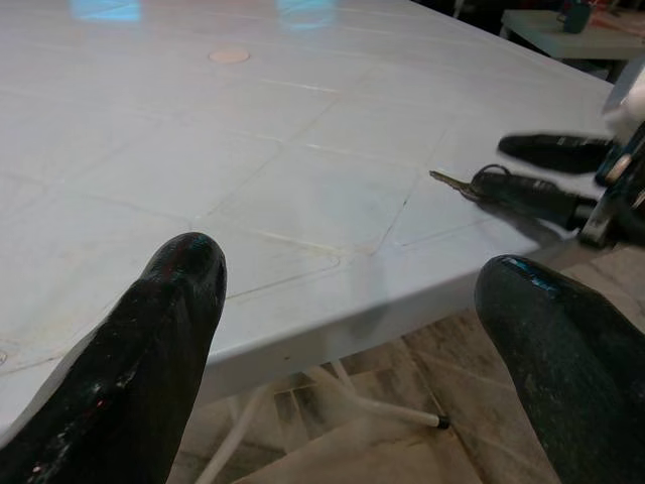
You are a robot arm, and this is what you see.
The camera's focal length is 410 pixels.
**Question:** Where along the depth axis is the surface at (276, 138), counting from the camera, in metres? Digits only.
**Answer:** 0.342

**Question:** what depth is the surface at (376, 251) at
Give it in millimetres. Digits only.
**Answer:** 246

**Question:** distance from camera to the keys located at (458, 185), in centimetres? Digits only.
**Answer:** 29.7

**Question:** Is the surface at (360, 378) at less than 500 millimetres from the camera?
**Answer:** No.

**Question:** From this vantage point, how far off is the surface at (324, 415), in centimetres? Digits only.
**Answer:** 88.2

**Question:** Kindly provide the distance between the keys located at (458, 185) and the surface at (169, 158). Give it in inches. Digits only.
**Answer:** 8.7

